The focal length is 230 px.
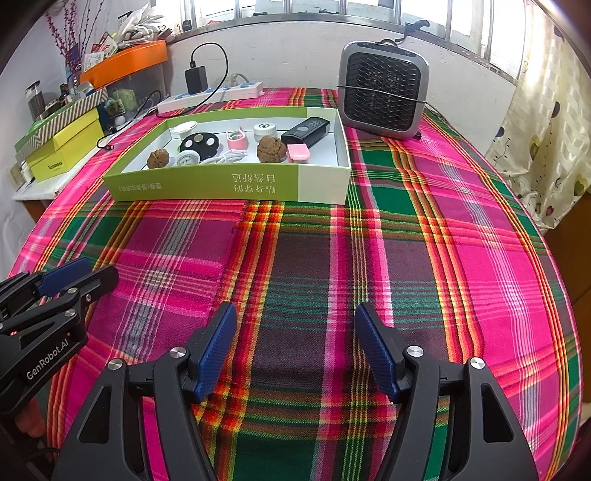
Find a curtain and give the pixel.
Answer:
[545,148]

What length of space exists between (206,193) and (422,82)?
0.279 m

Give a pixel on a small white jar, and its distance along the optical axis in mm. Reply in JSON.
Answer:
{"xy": [265, 130], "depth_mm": 237}

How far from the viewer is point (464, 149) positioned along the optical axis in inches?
11.57

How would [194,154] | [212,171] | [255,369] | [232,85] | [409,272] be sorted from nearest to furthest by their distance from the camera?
[255,369]
[409,272]
[212,171]
[194,154]
[232,85]

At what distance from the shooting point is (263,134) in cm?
24.2

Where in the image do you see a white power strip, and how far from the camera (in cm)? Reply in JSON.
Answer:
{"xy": [218, 96], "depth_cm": 40.8}

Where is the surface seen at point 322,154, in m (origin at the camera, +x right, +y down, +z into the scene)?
(0.029, -0.092, 0.232)

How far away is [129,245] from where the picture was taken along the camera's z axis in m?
0.156

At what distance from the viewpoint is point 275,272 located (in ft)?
0.464

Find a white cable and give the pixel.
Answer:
[225, 159]

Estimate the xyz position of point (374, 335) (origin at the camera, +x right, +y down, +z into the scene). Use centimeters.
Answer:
(3.3, 3.9, 8.5)

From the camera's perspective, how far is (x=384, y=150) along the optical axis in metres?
0.245

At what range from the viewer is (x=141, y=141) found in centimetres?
21.9

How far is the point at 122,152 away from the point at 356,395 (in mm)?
444

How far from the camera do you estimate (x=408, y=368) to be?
6.6cm

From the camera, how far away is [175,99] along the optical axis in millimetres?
408

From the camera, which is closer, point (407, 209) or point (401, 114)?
point (407, 209)

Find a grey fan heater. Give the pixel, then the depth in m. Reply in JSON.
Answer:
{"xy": [385, 88], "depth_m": 0.223}

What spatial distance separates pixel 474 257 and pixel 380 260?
0.091 metres

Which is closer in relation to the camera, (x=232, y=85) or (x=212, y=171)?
(x=212, y=171)
